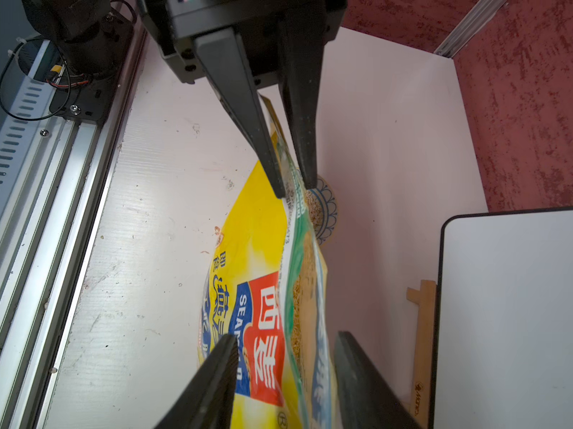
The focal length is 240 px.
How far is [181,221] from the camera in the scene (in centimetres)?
35.6

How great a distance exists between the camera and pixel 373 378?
70mm

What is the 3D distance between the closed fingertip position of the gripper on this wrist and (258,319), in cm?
5.9

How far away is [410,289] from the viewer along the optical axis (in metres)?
0.411

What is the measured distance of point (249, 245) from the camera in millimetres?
183

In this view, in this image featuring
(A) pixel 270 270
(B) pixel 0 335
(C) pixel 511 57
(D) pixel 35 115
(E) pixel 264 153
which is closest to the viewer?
(E) pixel 264 153

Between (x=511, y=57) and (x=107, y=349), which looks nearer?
(x=107, y=349)

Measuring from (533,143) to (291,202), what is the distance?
57.9cm

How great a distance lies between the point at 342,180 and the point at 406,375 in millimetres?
309

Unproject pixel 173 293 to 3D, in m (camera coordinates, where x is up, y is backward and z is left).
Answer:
(-0.100, -0.329, 0.154)

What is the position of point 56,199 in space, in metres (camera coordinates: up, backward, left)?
(0.020, -0.325, 0.316)

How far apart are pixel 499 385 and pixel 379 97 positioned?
48.9 centimetres

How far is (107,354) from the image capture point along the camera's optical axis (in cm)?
29.4

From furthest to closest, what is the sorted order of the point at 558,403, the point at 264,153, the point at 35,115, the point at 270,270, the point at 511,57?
the point at 511,57
the point at 35,115
the point at 558,403
the point at 270,270
the point at 264,153

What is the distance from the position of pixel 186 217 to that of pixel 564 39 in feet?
2.339

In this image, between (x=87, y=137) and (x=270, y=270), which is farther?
(x=87, y=137)

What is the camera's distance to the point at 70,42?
1.026 ft

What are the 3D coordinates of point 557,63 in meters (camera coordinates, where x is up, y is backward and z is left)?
(0.255, -0.436, -0.490)

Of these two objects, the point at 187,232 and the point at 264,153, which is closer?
the point at 264,153

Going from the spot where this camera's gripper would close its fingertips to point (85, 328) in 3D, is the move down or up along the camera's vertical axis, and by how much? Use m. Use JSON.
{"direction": "down", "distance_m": 0.082}

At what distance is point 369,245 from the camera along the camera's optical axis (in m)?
0.421

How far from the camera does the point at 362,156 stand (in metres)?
0.470

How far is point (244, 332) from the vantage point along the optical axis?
0.161 meters

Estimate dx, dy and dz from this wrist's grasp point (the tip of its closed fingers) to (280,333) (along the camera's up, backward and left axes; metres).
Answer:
(-0.008, -0.029, 0.002)

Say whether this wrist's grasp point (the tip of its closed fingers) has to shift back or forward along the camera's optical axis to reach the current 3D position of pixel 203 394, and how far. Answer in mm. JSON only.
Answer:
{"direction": "back", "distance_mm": 26}

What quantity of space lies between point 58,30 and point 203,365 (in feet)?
1.362

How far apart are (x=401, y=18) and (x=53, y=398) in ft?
3.007
